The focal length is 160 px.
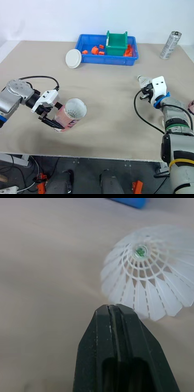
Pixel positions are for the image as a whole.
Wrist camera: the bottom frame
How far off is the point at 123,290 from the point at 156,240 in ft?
0.172

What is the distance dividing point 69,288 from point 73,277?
0.40 inches

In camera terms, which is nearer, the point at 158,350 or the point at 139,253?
the point at 158,350

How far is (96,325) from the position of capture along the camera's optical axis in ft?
0.228

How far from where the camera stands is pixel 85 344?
0.210 ft

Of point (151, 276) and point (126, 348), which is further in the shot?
point (151, 276)

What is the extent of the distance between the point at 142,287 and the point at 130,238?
0.165 feet

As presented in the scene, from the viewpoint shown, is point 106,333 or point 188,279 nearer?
point 106,333

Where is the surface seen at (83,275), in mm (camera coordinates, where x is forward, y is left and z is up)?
(127, 11, 15)

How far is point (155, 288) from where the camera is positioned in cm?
12.3

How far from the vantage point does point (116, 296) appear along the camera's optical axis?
4.76 inches

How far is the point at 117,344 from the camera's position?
6.1 cm

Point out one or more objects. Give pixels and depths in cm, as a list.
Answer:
- white shuttlecock [157,270]: 12.9 cm

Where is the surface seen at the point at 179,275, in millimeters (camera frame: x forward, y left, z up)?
(125, -67, 15)

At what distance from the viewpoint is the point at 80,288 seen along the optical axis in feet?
0.401

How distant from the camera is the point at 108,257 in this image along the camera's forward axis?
14.1 centimetres

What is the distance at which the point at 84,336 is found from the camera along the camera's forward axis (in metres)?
0.068

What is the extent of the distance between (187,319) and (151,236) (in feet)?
0.242
